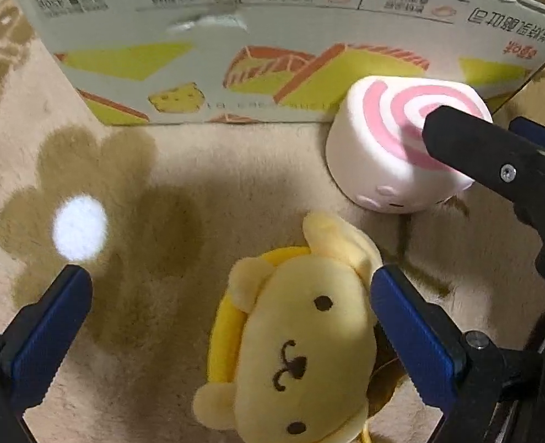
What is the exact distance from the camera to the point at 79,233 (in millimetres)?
155

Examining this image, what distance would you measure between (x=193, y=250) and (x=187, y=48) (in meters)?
0.09

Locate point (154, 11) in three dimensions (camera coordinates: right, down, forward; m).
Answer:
(-0.038, -0.069, 0.092)

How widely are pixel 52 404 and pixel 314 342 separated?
133 millimetres

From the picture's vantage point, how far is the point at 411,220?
177 mm

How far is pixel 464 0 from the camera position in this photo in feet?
0.29

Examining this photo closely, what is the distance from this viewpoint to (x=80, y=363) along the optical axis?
0.444 feet

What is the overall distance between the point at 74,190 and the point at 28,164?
3.9 cm

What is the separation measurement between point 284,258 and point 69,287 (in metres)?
0.08

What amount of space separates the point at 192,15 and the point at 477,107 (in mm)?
137

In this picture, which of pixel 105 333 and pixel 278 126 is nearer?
pixel 105 333

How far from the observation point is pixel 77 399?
130 mm

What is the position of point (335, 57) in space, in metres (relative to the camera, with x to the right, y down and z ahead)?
(0.027, -0.065, 0.125)

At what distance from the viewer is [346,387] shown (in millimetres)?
113

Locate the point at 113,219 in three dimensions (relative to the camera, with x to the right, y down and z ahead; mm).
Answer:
(-80, 1, 159)

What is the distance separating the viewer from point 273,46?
118 mm

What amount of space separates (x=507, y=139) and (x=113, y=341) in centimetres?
17.6

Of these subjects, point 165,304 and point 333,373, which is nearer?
point 333,373

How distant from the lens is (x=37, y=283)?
0.14 metres

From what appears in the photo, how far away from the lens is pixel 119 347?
0.463ft

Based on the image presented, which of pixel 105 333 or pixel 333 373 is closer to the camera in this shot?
pixel 333 373

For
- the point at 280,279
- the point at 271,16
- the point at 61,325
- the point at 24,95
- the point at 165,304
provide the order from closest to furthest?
1. the point at 61,325
2. the point at 271,16
3. the point at 280,279
4. the point at 165,304
5. the point at 24,95

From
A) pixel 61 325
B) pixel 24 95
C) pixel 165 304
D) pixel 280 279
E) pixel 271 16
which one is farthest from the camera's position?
pixel 24 95
